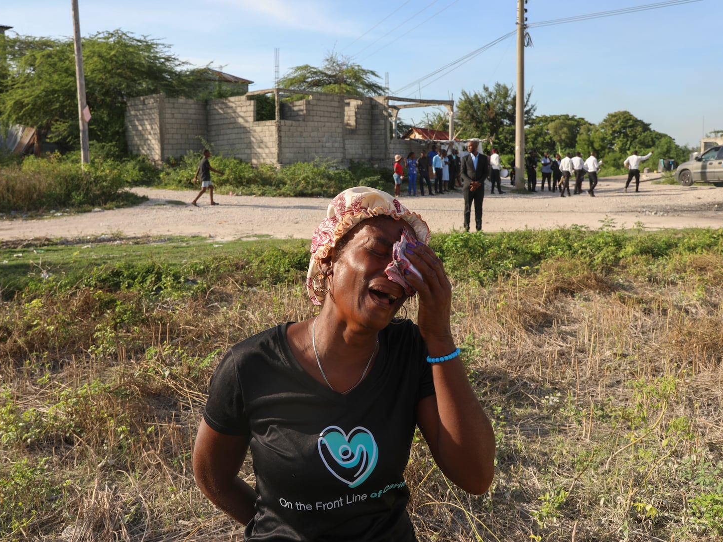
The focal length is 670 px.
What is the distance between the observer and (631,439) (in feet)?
10.6

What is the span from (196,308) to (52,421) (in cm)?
220

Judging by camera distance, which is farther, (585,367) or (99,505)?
(585,367)

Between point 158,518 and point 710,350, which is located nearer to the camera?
point 158,518

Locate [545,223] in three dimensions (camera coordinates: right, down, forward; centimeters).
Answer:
(374, -97, 1354)

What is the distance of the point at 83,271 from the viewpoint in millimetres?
6715

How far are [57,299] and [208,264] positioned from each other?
1839mm

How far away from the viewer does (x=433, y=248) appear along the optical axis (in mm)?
8717

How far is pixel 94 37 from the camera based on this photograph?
91.4 ft

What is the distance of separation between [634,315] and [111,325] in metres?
4.30

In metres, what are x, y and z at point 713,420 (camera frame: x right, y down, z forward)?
(2.00, 0.85, 3.77)

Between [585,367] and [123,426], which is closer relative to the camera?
[123,426]

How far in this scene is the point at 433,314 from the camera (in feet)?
5.60

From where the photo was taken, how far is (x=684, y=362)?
4.52 m

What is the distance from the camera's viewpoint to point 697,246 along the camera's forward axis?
26.7 feet

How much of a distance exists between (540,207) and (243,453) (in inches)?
683

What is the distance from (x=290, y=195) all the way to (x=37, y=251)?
11.2m

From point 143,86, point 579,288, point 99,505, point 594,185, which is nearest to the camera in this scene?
point 99,505

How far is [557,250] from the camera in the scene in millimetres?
7914

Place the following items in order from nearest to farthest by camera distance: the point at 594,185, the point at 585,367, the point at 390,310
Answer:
the point at 390,310, the point at 585,367, the point at 594,185

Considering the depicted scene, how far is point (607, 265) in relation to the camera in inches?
296

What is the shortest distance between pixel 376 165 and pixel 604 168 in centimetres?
2452

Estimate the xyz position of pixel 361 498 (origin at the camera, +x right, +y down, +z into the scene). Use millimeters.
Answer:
(1, 623, 1831)
